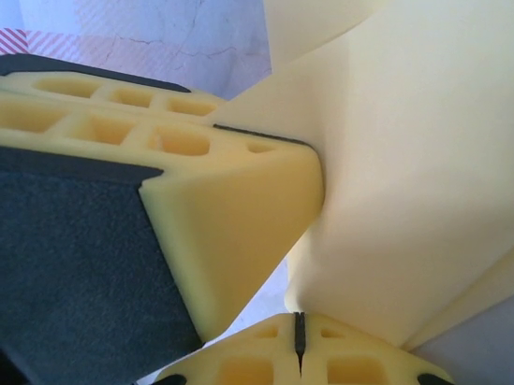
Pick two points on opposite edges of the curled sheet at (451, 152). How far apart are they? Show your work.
Real size ≈ 4.8 cm
Opposite edges: (365, 19), (513, 248)
Apparent size = √((513 − 365)² + (248 − 19)²) = 273 px
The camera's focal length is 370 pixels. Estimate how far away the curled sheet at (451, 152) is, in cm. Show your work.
Distance = focal length × real size / apparent size = 370 × 4.8 / 273 = 6.5 cm
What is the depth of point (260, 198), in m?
0.07
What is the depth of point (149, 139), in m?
0.06
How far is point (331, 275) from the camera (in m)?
0.09
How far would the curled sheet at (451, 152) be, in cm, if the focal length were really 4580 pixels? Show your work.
Distance = focal length × real size / apparent size = 4580 × 4.8 / 273 = 80.5 cm
